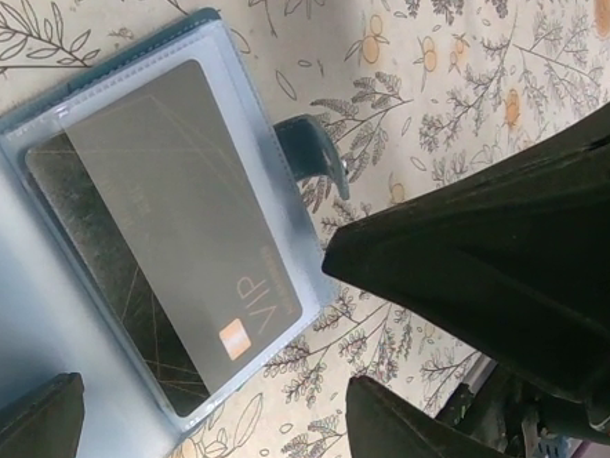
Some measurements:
The off-center distance of the grey credit card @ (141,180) from the gripper centerline is 1.9 cm left.
Projected onto the approach axis, the distance from the fingertips to the grey credit card comes to 4.2 cm.
